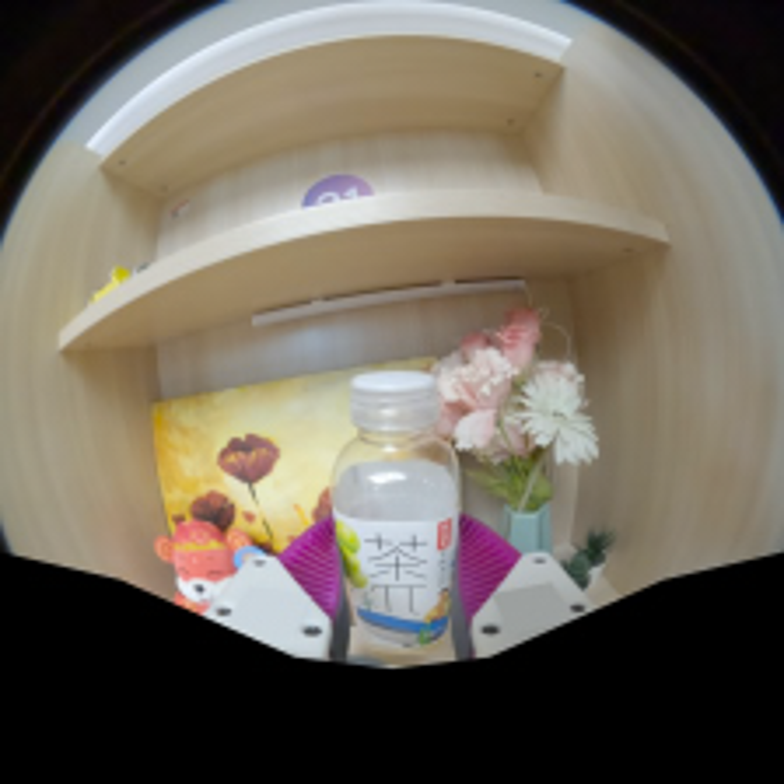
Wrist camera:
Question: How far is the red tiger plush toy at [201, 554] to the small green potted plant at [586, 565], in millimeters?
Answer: 532 millimetres

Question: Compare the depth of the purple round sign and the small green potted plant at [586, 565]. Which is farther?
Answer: the purple round sign

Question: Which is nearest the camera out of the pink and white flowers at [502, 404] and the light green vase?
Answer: the pink and white flowers

